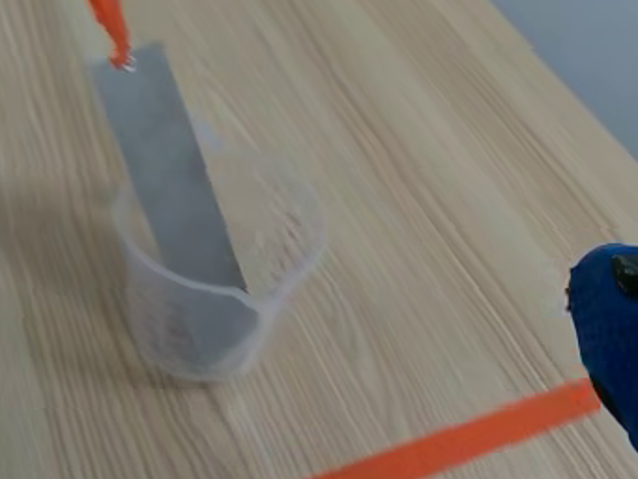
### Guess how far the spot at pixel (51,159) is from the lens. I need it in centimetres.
Maybe 43.5 centimetres.

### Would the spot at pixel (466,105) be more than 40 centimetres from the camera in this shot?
yes

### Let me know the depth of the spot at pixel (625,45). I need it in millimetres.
Depth: 921 millimetres.

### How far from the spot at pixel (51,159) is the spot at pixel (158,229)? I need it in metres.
roughly 0.136 metres

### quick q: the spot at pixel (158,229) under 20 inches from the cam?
yes

